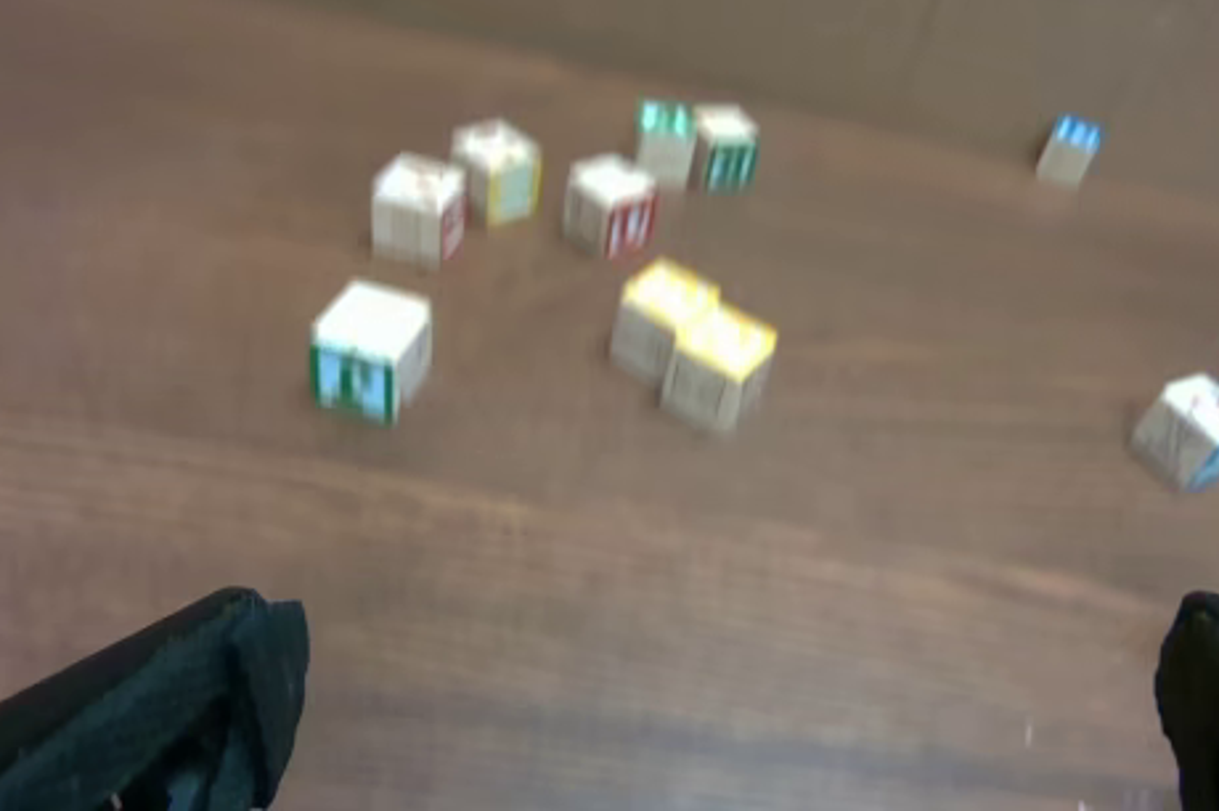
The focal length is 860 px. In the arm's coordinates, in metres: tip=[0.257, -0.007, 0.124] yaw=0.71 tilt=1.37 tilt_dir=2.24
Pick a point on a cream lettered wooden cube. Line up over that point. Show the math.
Cream lettered wooden cube: pixel (417, 186)
Spot straight below the gripper: below the picture
Error right in the picture ~ -0.098 m
Error up in the picture ~ 0.266 m
Picture right, in the arm's axes = (cos(yaw), sin(yaw)) = (cos(0.71), sin(0.71)) = (0.758, 0.652)
Picture up, in the arm's axes = (-sin(yaw), cos(yaw)) = (-0.652, 0.758)
Move = error right * picture right + error up * picture up = -0.098 * (0.758, 0.652) + 0.266 * (-0.652, 0.758) = (-0.248, 0.138) m
New position = tip + move = (0.257, -0.007) + (-0.248, 0.138) = (0.009, 0.131) m
Distance to move = sqrt((-0.248)**2 + 0.138**2) = 0.284 m
Lined up before moving (within 0.02 m)? 0.284 >= 0.02, so no
